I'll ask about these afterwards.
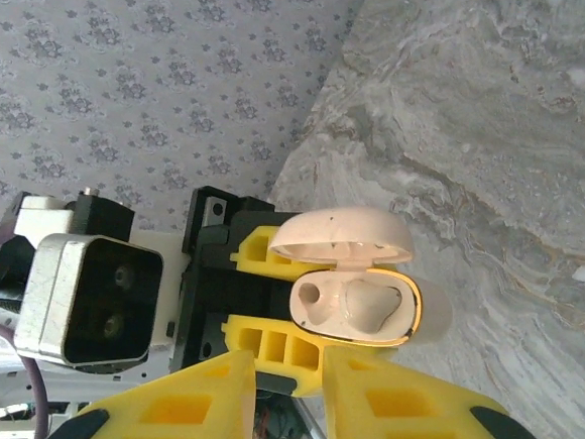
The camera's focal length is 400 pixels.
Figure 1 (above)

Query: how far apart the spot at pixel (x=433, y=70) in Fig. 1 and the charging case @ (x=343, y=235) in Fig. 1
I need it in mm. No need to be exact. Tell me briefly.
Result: About 474 mm apart.
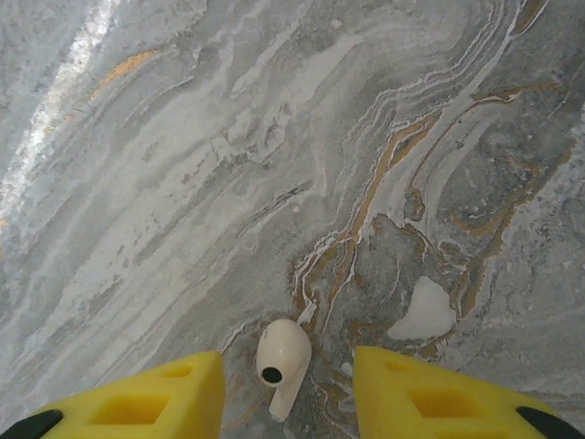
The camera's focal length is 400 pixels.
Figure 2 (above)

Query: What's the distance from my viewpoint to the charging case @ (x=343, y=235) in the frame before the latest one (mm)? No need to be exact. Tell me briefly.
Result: Close to 111 mm.
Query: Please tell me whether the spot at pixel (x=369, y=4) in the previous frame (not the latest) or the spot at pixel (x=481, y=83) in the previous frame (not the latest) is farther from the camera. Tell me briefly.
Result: The spot at pixel (x=369, y=4) in the previous frame (not the latest) is farther.
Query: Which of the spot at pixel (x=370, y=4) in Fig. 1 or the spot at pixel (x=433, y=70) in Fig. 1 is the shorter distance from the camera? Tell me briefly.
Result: That's the spot at pixel (x=433, y=70) in Fig. 1.
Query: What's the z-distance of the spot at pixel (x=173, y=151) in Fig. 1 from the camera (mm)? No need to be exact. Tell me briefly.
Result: Maybe 705 mm.
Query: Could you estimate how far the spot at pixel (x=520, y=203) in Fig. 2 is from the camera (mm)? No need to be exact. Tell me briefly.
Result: Approximately 121 mm.
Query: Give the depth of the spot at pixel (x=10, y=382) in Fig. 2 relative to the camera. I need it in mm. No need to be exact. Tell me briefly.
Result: About 114 mm from the camera.
